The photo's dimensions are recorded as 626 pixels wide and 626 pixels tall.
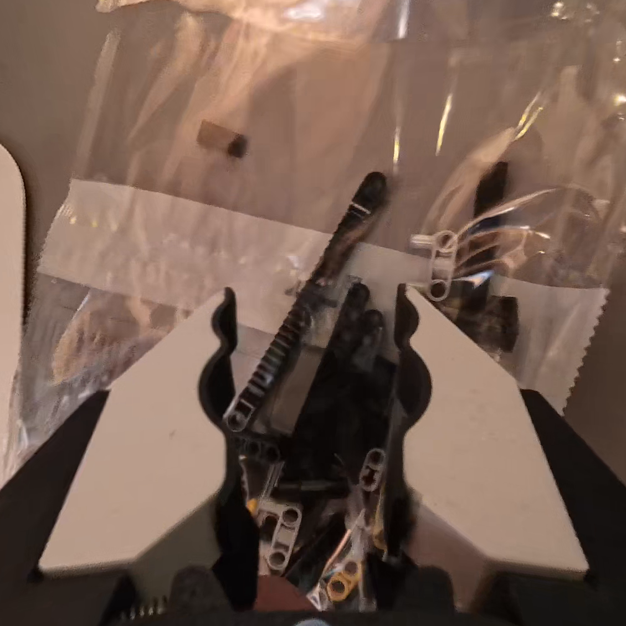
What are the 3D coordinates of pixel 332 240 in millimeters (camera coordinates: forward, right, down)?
(162, 7, -25)

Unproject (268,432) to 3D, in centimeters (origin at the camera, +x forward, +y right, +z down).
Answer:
(16.2, -1.7, 4.5)

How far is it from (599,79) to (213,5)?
5.46 inches

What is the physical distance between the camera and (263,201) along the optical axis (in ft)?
0.560

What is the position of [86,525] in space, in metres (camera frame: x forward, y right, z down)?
(0.064, -0.034, 0.032)

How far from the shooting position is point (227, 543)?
0.075 meters

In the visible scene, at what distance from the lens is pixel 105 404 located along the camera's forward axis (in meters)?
0.087

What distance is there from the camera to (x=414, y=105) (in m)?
0.159

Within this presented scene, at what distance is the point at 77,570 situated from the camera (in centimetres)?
5.9

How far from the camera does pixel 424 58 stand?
0.158 m

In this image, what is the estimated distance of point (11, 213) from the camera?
7.69 inches

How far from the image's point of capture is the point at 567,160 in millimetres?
147

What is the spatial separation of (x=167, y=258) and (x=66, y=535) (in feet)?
0.429

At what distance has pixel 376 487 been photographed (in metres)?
0.153
